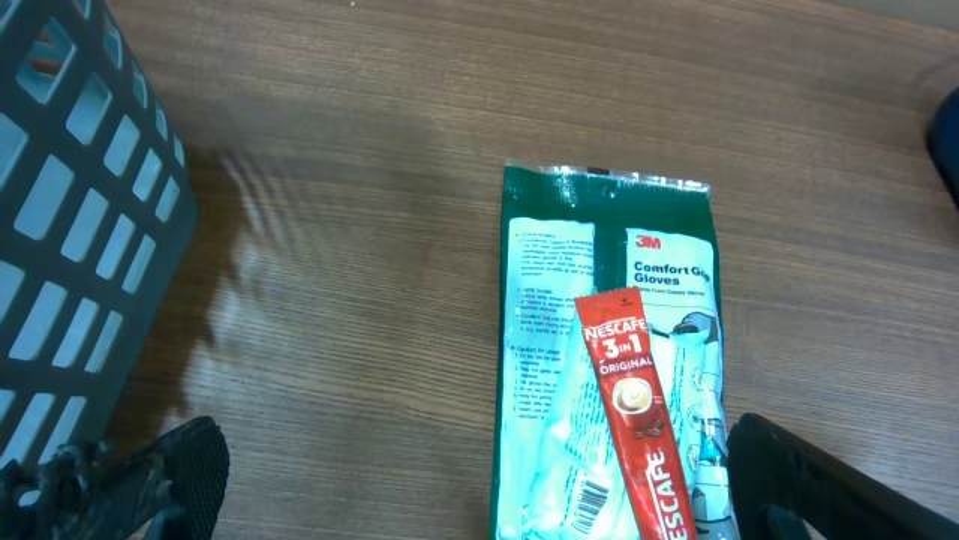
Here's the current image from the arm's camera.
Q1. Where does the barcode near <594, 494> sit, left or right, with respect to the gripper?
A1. right

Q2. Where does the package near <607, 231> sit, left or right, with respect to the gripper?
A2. right

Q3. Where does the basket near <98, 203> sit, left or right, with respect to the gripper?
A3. left

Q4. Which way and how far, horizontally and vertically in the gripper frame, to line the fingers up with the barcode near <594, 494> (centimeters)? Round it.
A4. right: 5 centimeters; down: 12 centimeters

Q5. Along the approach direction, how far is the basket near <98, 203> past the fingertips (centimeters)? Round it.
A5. 10 centimeters

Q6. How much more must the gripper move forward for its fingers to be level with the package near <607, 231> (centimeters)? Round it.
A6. 20 centimeters

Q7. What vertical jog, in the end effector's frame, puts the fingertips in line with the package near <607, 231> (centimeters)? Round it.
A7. down: 4 centimeters

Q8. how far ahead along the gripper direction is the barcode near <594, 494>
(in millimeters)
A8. 83 millimeters

